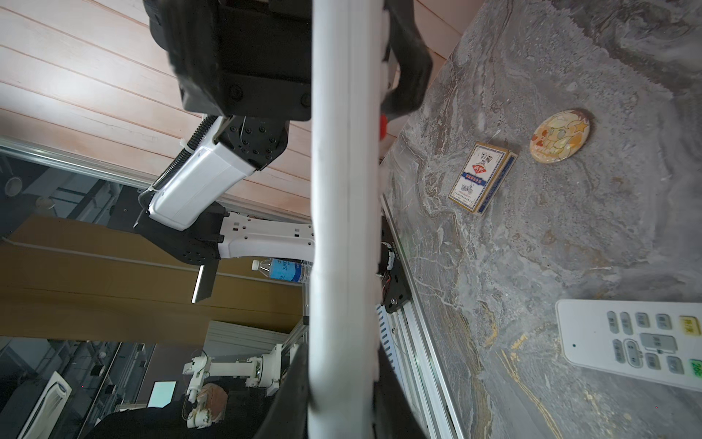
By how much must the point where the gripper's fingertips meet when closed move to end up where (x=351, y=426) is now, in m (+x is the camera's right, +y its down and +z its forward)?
(0.005, 0.002, -0.029)

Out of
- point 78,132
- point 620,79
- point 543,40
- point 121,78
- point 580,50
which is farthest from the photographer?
point 78,132

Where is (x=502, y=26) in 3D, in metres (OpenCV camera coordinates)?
(0.269, -0.284, 0.392)

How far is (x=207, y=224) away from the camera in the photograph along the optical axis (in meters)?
0.402

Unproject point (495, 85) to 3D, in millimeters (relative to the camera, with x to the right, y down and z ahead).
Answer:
(250, -191, 380)

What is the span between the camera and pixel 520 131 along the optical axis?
1.079 feet

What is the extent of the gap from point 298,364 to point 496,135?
40.8 centimetres

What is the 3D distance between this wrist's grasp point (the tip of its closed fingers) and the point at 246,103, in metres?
0.129

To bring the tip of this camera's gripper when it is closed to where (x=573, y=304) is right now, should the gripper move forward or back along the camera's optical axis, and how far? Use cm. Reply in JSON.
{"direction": "forward", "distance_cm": 13.5}

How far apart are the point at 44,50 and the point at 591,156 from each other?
928 mm

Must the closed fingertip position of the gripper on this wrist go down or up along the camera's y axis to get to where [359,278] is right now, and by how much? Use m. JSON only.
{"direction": "up", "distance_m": 0.036}

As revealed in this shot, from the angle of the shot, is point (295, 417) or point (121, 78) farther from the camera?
point (121, 78)

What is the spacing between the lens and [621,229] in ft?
0.735

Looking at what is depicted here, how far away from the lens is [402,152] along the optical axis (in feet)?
1.886

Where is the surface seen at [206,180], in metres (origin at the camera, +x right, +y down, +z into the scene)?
(-0.152, -0.040, 0.289)

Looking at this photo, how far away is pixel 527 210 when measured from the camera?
0.982ft

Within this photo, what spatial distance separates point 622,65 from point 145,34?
74.1 centimetres

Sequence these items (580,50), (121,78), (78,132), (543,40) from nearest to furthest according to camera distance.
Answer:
(580,50)
(543,40)
(121,78)
(78,132)

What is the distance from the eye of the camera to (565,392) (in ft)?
0.769

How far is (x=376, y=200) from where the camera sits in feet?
0.199

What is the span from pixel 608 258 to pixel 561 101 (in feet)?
0.583

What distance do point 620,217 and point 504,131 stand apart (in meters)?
0.170

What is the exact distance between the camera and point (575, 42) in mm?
291

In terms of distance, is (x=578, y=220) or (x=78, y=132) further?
(x=78, y=132)

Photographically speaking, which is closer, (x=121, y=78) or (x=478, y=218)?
(x=478, y=218)

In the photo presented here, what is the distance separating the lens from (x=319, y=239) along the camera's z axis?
61mm
